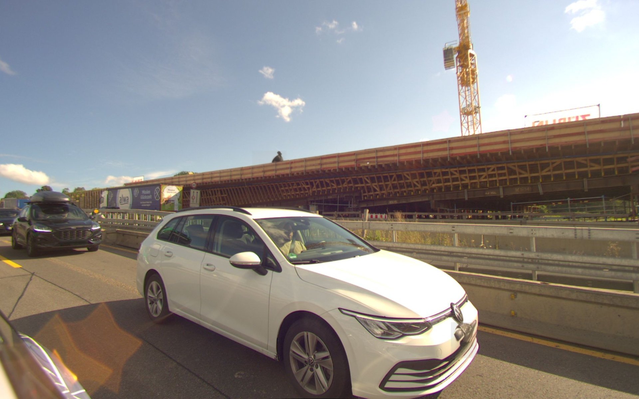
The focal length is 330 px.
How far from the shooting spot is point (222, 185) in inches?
1497

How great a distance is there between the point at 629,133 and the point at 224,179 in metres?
33.3

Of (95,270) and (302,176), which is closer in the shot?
(95,270)

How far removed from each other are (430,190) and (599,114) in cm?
1083

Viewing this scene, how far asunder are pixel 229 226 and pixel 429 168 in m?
23.0

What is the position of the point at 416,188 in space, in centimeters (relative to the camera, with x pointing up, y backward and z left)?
(75, -2623, -807)

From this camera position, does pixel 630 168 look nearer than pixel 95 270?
No

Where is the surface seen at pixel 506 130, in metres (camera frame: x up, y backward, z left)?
(4.04, -20.21, -11.66)

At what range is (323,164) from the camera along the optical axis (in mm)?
28730

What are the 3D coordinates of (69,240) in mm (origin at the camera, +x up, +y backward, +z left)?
(-1308, -10492, 7752)

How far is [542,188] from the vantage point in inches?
822

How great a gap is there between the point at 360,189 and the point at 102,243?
65.5 feet

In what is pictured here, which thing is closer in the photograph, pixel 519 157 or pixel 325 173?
pixel 519 157

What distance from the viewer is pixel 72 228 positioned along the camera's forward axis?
10.5 metres

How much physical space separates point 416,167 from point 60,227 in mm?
22013

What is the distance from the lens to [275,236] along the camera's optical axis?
15.3ft

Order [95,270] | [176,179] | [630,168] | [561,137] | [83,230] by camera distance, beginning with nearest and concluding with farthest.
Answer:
1. [95,270]
2. [83,230]
3. [561,137]
4. [630,168]
5. [176,179]

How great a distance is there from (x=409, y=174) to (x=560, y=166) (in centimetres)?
982

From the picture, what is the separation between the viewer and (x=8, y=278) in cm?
719

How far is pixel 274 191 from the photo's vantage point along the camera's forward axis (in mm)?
39148

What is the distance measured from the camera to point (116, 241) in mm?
13525

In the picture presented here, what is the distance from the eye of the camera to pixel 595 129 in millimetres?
17657

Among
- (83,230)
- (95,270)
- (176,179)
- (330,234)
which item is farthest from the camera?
(176,179)
